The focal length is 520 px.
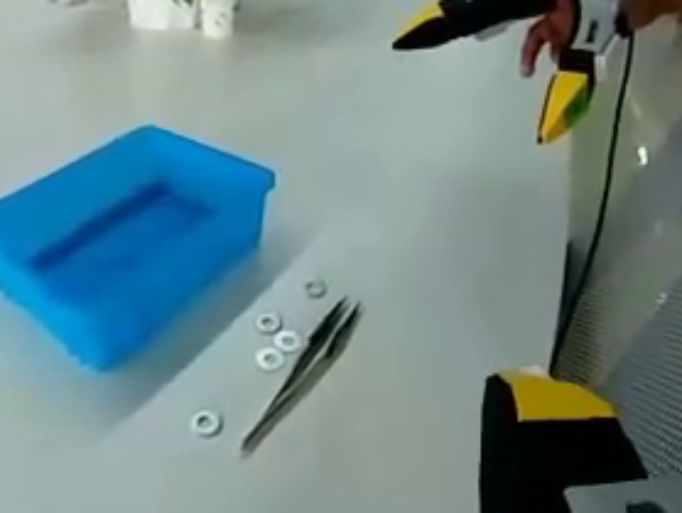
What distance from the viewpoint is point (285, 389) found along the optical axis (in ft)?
0.891

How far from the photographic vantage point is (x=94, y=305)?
22.2 cm

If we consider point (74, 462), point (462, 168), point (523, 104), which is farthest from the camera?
point (523, 104)

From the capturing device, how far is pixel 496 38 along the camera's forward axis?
0.863m

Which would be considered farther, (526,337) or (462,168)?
(462,168)

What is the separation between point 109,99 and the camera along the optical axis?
19.79 inches

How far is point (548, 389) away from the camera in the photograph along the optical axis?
0.353 ft

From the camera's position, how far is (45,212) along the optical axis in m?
0.298

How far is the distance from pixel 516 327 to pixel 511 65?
0.565 meters

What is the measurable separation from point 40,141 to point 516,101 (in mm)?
562

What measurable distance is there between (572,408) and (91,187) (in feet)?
1.078

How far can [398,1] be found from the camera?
1.003 m

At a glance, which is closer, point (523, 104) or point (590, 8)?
point (590, 8)

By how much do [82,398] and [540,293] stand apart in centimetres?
30.0

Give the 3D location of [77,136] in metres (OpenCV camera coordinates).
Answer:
(-0.248, -0.110, 0.435)

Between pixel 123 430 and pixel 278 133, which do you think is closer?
pixel 123 430

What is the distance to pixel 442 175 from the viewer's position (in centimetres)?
46.3

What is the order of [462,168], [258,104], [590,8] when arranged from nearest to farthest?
[590,8] < [462,168] < [258,104]

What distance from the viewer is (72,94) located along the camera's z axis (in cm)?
50.0

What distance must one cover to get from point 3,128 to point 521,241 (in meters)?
0.491

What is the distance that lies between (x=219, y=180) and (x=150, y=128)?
2.79 inches

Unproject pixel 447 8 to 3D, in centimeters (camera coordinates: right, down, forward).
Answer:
(8.1, -16.2, 32.2)

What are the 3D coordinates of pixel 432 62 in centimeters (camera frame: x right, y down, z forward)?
(14.2, -26.9, 70.5)
